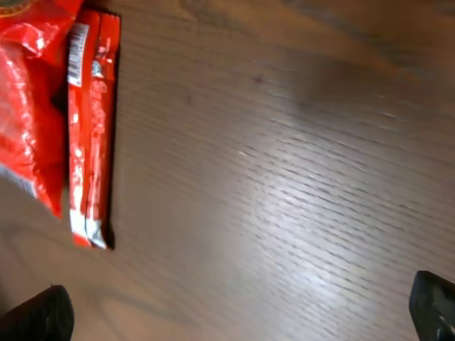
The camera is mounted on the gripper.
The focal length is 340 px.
please estimate depth for the red snack packet at (95, 30)
A. 326 millimeters
B. 609 millimeters
C. 174 millimeters
D. 93 millimeters
C.
Do the fingers need to come up or go down in the wrist cam's view to aim at the red snack packet at (95, 30)?
A. down
B. up
B.
Should the jaws be shifted right to match up with the red snack packet at (95, 30)?
A. Yes
B. No
B.
